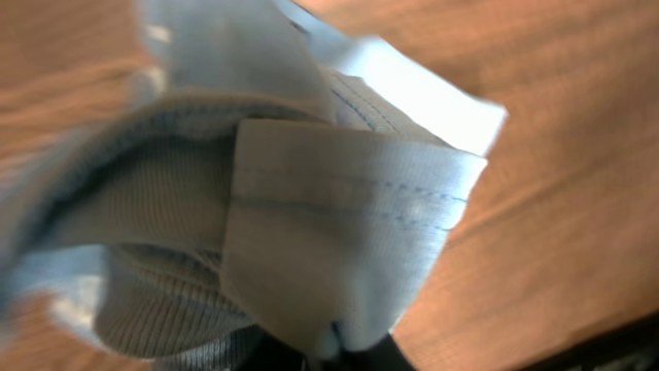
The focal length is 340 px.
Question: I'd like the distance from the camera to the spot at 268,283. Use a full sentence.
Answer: The z-distance from the camera to the spot at 268,283 is 0.083 metres.

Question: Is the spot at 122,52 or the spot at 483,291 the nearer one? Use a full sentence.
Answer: Between the spot at 122,52 and the spot at 483,291, the one more in the foreground is the spot at 122,52.

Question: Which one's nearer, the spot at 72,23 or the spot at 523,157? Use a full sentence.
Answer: Depth-wise, of the spot at 72,23 and the spot at 523,157, the nearer is the spot at 72,23.

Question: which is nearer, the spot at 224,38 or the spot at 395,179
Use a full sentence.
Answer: Between the spot at 224,38 and the spot at 395,179, the one more in the foreground is the spot at 395,179.

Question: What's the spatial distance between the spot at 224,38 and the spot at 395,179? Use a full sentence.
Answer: A string stretched from the spot at 224,38 to the spot at 395,179 would measure 0.137 metres.

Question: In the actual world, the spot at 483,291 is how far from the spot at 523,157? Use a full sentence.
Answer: From the spot at 483,291 to the spot at 523,157 it is 0.118 metres.

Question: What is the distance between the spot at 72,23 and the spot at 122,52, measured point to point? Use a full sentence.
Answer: The spot at 72,23 and the spot at 122,52 are 0.023 metres apart.

